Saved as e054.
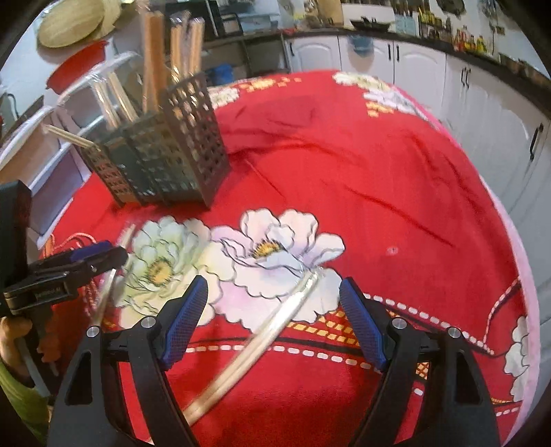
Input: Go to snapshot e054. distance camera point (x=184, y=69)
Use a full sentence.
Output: The estimated depth of point (x=184, y=69) from the camera is 15.5 cm.
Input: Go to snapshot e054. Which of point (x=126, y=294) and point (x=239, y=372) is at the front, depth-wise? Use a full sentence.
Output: Comparing how far point (x=126, y=294) and point (x=239, y=372) are from the camera, the nearer is point (x=239, y=372).
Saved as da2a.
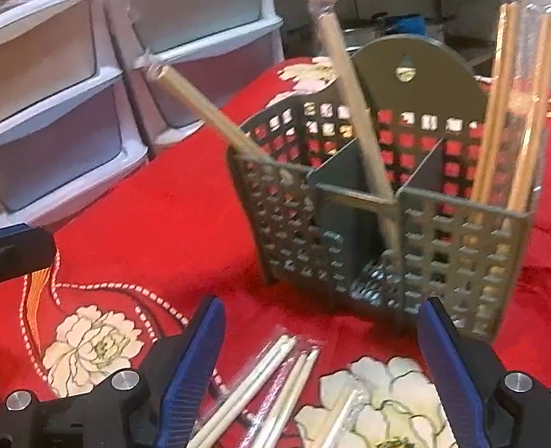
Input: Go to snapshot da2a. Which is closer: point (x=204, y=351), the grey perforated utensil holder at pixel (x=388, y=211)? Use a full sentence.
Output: In the depth comparison of point (x=204, y=351) and the grey perforated utensil holder at pixel (x=388, y=211), the closer one is point (x=204, y=351).
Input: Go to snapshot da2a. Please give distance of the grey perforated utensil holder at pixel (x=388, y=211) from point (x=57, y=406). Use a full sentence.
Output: The real-world distance between the grey perforated utensil holder at pixel (x=388, y=211) and point (x=57, y=406) is approximately 16.0 cm.
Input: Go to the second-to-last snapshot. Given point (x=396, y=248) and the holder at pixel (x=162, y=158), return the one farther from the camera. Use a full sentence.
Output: Between point (x=396, y=248) and the holder at pixel (x=162, y=158), the more distant from the lens is the holder at pixel (x=162, y=158).
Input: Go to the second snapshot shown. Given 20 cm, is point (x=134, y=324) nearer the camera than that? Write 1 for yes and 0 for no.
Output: 0
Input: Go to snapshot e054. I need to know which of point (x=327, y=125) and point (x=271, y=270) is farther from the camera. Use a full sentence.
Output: Out of point (x=327, y=125) and point (x=271, y=270), the one further from the camera is point (x=327, y=125).
